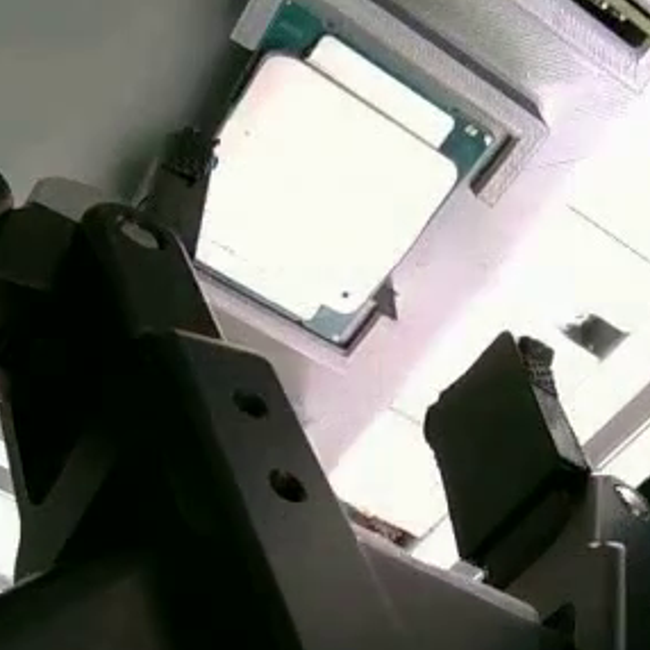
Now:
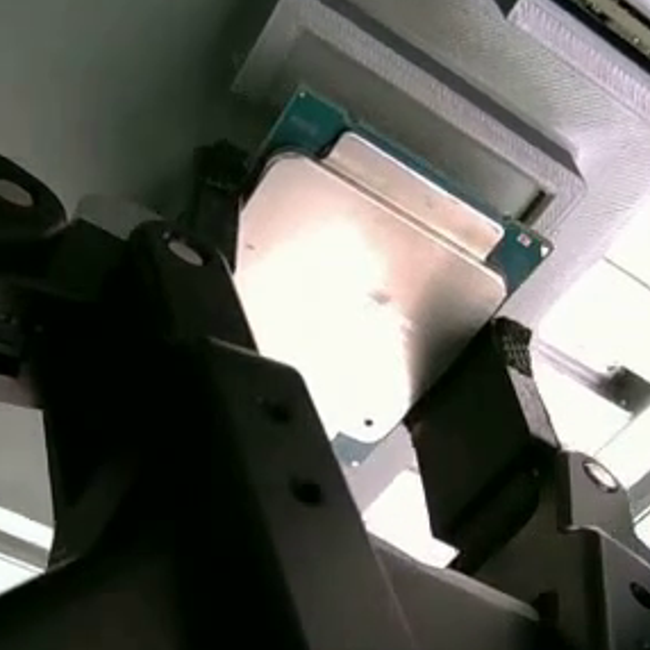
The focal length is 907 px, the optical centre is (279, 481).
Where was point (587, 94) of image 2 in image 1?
[550, 48]
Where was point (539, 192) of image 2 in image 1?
[507, 136]
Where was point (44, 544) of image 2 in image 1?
hidden
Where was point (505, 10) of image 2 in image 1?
out of view
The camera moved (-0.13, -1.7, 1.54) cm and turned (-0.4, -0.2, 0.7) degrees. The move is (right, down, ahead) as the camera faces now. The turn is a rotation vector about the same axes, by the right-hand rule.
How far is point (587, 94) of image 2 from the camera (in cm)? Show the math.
Match in image 1: (550, 48)
Lens distortion: small
With the camera's turn undone = (550, 48) rotated by (0.4, 0.2, -0.7) degrees = (549, 36)
Shift in y = 36 − 94 = -58 px
Pixels from centre = 36 − 481 = -445 px
Depth = (focal length × move down − pixels from centre × move ahead) / shift = (907 × (-1.7) − (-445) × 1.54) / (-58) = (-1541.9 − (-685.3)) / (-58) = -856.6 / (-58) = 14.8 cm
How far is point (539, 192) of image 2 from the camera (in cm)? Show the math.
Match in image 1: (507, 136)
Lens distortion: small
With the camera's turn undone = (507, 136) rotated by (0.4, 0.2, -0.7) degrees = (507, 126)
Shift in y = 126 − 192 = -66 px
Pixels from centre = 126 − 481 = -355 px
Depth = (focal length × move down − pixels from centre × move ahead) / shift = (907 × (-1.7) − (-355) × 1.54) / (-66) = (-1541.9 − (-546.7)) / (-66) = -995.2 / (-66) = 15.1 cm
